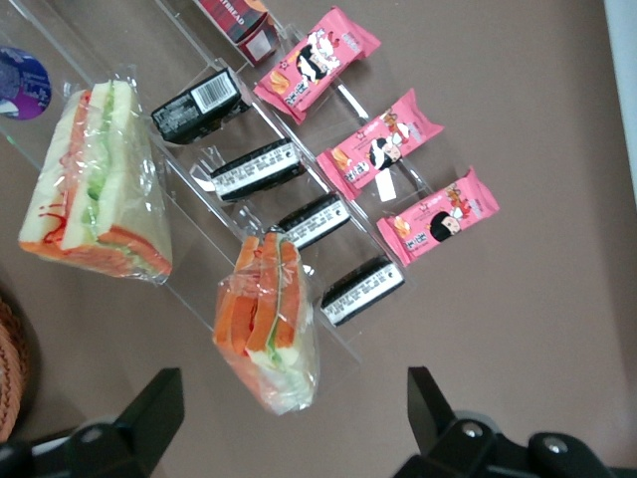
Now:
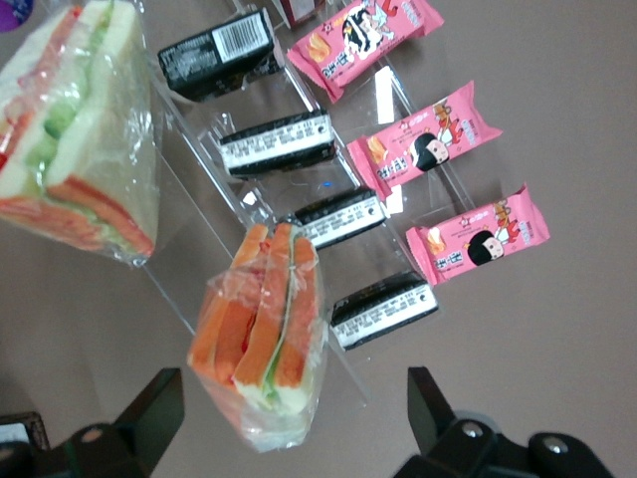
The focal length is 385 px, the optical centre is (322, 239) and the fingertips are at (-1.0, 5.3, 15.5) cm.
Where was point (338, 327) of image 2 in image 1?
[327, 308]
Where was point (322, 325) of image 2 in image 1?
[306, 307]
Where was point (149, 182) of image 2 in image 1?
[161, 217]
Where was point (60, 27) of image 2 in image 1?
[78, 112]
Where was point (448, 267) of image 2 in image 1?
[416, 246]
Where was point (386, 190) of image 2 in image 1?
[354, 190]
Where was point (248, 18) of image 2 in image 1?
[217, 76]
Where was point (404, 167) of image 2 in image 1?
[366, 169]
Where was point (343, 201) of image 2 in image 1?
[315, 208]
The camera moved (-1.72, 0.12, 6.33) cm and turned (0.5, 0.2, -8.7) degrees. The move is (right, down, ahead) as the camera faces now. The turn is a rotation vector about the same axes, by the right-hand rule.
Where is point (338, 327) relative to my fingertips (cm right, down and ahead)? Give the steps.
Match in image 1: (327, 308)
Lens distortion: small
Corrected for the turn = (327, 308) rotated by (-0.5, -0.2, 8.7) degrees = (315, 311)
Shift in x = 315 - 338 = -23 px
Pixels from centre = 315 - 322 = -7 px
Depth = (focal length · move right - pixels from centre · move ahead) / shift = (385 · (-1.72) - (-7) · 6.33) / (-23) = (-662.2 - (-44.31)) / (-23) = -617.89 / (-23) = 26.9 cm
Right of the camera = (x - centre x) · depth / focal length = (338 - 322) · 26.9 / 385 = 1.1 cm
Down from the camera = (y - centre y) · depth / focal length = (327 - 239) · 26.9 / 385 = 6.1 cm
From the fingertips = (right, down, depth) - fingertips = (1.1, 6.1, 26.9) - (-1.0, 5.3, 15.5) = (2.1, 0.8, 11.4) cm
Would the fingertips close on that exact spot? no
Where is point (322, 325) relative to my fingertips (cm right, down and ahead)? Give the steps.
Match in image 1: (306, 307)
Lens distortion: small
Corrected for the turn = (306, 307) rotated by (-0.5, -0.2, 8.7) degrees = (294, 307)
Shift in x = 294 - 322 = -28 px
Pixels from centre = 294 - 322 = -28 px
Depth = (focal length · move right - pixels from centre · move ahead) / shift = (385 · (-1.72) - (-28) · 6.33) / (-28) = (-662.2 - (-177.24)) / (-28) = -484.96 / (-28) = 17.3 cm
Right of the camera = (x - centre x) · depth / focal length = (322 - 322) · 17.3 / 385 = 0.0 cm
Down from the camera = (y - centre y) · depth / focal length = (325 - 239) · 17.3 / 385 = 3.9 cm
From the fingertips = (right, down, depth) - fingertips = (0.0, 3.9, 17.3) - (-1.0, 5.3, 15.5) = (1.0, -1.4, 1.8) cm
Would the fingertips close on that exact spot? no
